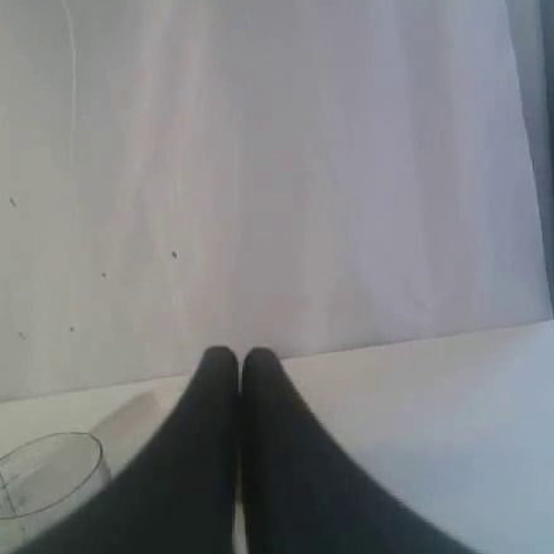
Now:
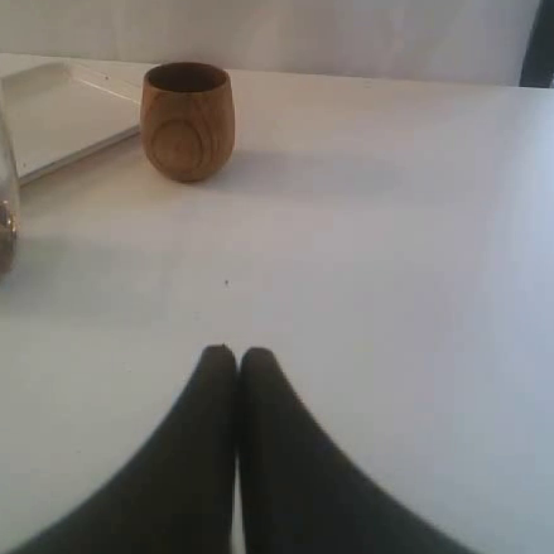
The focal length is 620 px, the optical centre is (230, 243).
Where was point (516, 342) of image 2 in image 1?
out of view
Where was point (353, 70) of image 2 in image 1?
[397, 337]
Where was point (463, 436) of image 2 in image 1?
out of view
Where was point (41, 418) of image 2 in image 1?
out of view
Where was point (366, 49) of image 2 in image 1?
[403, 319]
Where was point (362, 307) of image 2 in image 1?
out of view
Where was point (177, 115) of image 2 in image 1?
hidden
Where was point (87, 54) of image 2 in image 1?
[165, 374]
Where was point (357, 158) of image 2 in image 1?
[423, 439]
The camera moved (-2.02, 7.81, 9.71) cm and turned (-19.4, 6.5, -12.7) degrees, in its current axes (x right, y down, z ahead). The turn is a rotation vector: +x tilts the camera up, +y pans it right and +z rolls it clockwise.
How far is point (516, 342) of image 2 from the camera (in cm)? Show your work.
Same point in image 1: out of view, so can't triangulate
Depth by eye ≈ 35.5 cm
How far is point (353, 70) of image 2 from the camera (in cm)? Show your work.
Same point in image 1: (397, 337)
Lens distortion: small
Corrected for the turn = (397, 337) rotated by (19.4, -6.5, 12.7) degrees = (322, 153)
Disparity in y = 153 - 70 = 83 px
Pixels from centre = 153 - 243 = -90 px
Depth = (focal length * move down - pixels from centre * move ahead) / disparity = (620 * 7.81 - (-90) * 9.71) / 83 = (4842.2 - (-873.9)) / 83 = 5716.1 / 83 = 68.9 cm
